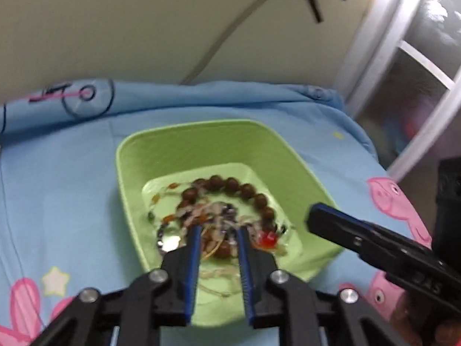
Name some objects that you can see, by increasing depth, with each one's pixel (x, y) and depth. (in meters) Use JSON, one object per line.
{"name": "red bead", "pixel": [268, 240], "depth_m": 0.193}
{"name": "green plastic basket", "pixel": [148, 161], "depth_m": 0.215}

